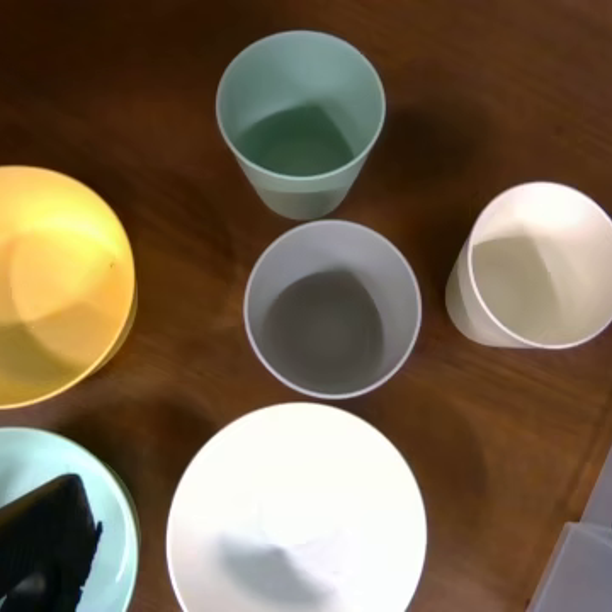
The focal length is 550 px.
### the depth at the mint-green cup at (301, 102)?
[A] 30.4 cm
[B] 13.9 cm
A

### the depth at the yellow bowl at (7, 294)?
[A] 57.7 cm
[B] 30.3 cm
[C] 110.0 cm
[D] 15.9 cm
B

### How do I reposition the tool tip sideways and up or down so it's aimed at the mint-green cup at (301, 102)?
[A] right by 3.3 cm, up by 4.0 cm
[B] left by 3.3 cm, up by 4.0 cm
[C] right by 3.3 cm, down by 4.0 cm
[D] left by 3.3 cm, down by 4.0 cm
B

### By how much, and which way, is the yellow bowl at (7, 294) off to the side of the gripper?
[A] right by 19.6 cm
[B] left by 19.6 cm
B

